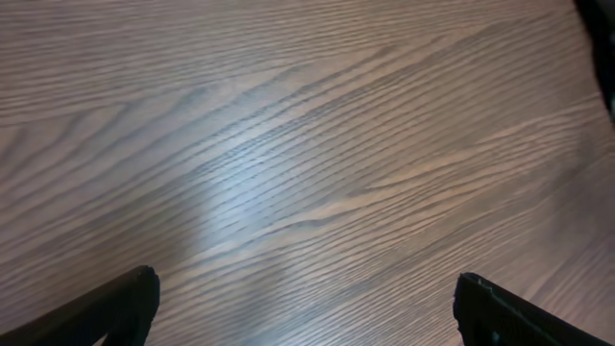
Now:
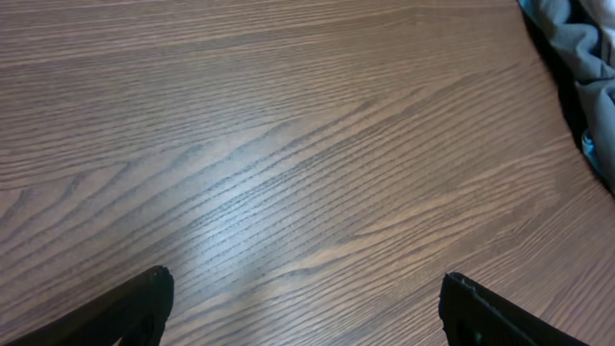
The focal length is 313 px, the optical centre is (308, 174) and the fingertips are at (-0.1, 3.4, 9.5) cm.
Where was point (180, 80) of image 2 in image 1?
[183, 16]
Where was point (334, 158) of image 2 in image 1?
[347, 107]
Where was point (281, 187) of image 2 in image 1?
[289, 136]
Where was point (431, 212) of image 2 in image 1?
[446, 169]
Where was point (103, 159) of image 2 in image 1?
[102, 98]
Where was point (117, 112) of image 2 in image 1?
[115, 49]
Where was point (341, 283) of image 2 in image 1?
[350, 235]
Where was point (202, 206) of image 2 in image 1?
[207, 152]
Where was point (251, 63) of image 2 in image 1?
[260, 1]
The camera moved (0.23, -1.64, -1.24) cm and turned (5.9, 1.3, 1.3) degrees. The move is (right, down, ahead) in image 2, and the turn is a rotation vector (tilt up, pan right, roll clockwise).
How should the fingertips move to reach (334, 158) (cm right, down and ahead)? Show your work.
In image 1: (347, 107)
Lens distortion: small
With the camera's turn undone = (347, 107) rotated by (-5.9, -1.3, -1.3) degrees = (338, 139)
Shift in y = 139 - 158 = -19 px
Pixels from centre = 139 - 174 = -35 px
Depth = (focal length * move down - pixels from centre * move ahead) / shift = (313 * (-1.64) - (-35) * (-1.24)) / (-19) = (-513.32 - 43.4) / (-19) = -556.72 / (-19) = 29.3 cm
Right of the camera = (x - centre x) * depth / focal length = (334 - 308) * 29.3 / 313 = 2.4 cm
Down from the camera = (y - centre y) * depth / focal length = (158 - 174) * 29.3 / 313 = -1.5 cm
Offset = (right, down, depth) - fingertips = (2.4, -1.5, 29.3) - (-0.1, 3.4, 9.5) = (2.5, -4.9, 19.8) cm
Would closing now pinch that exact spot? no
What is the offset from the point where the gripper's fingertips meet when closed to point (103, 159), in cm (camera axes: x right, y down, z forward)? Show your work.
In image 1: (102, 98)
Lens distortion: small
With the camera's turn undone = (102, 98) rotated by (-5.9, -1.3, -1.3) degrees = (94, 135)
Shift in y = 135 - 159 = -24 px
Pixels from centre = 135 - 174 = -39 px
Depth = (focal length * move down - pixels from centre * move ahead) / shift = (313 * (-1.64) - (-39) * (-1.24)) / (-24) = (-513.32 - 48.36) / (-24) = -561.68 / (-24) = 23.4 cm
Right of the camera ~ -15.5 cm
Down from the camera ~ -1.1 cm
Offset = (right, down, depth) - fingertips = (-15.5, -1.1, 23.4) - (-0.1, 3.4, 9.5) = (-15.4, -4.5, 13.9) cm
Would closing now pinch that exact spot? no
